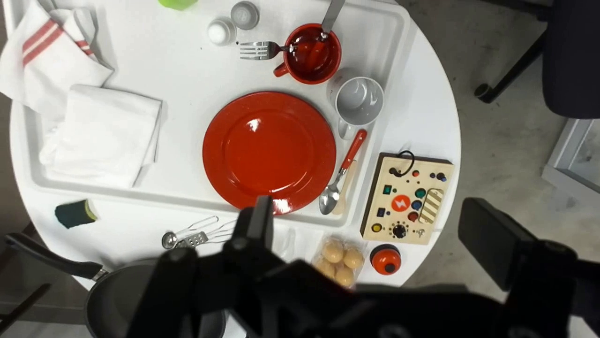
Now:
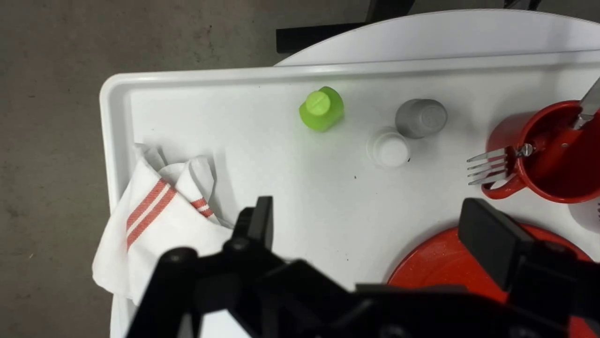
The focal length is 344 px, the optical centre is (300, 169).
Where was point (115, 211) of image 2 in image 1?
[12, 36]
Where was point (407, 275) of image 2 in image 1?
[225, 118]
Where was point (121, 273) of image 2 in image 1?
[19, 85]
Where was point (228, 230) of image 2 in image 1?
[105, 69]
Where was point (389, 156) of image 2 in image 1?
[214, 36]
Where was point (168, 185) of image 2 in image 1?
[56, 24]
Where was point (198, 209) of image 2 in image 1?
[81, 48]
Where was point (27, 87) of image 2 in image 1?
out of view
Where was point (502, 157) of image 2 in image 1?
[266, 48]
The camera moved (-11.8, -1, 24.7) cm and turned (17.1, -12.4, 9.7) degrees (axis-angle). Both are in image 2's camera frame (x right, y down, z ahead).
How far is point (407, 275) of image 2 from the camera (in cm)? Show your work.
In image 1: (225, 118)
Lens distortion: small
Without the rotation = (225, 118) rotated by (-17.1, 12.4, -9.7) degrees = (302, 228)
Disparity in x = 302 − 407 = -105 px
Pixels from centre = 302 − 300 = 2 px
Depth = (focal length × move right − pixels from centre × move ahead) ÷ disparity = (344 × (-11.8) − 2 × 24.7) ÷ (-105) = (-4059.2 − 49.4) ÷ (-105) = -4108.6 ÷ (-105) = 39.1 cm
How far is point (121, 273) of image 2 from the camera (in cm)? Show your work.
In image 1: (19, 85)
Lens distortion: small
Without the rotation = (19, 85) rotated by (-17.1, 12.4, -9.7) degrees = (127, 229)
Disparity in y = 229 − 273 = -44 px
Pixels from centre = 229 − 169 = 60 px
Depth = (focal length × move down − pixels from centre × move ahead) ÷ disparity = (344 × (-1) − 60 × 24.7) ÷ (-44) = (-344 − 1482) ÷ (-44) = -1826 ÷ (-44) = 41.5 cm
